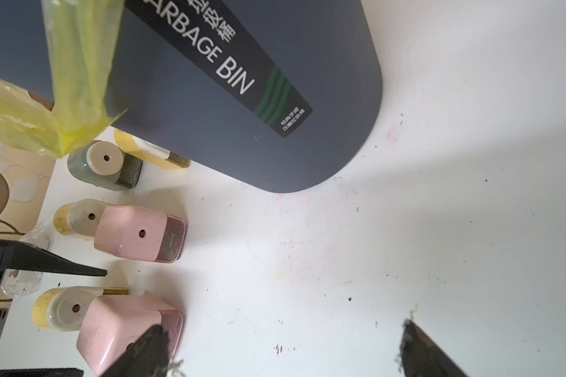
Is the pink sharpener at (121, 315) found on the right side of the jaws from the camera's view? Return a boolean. false
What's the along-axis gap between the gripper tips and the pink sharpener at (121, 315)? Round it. approximately 13cm
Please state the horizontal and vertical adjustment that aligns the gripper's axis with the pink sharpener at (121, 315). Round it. left: 16cm / down: 14cm
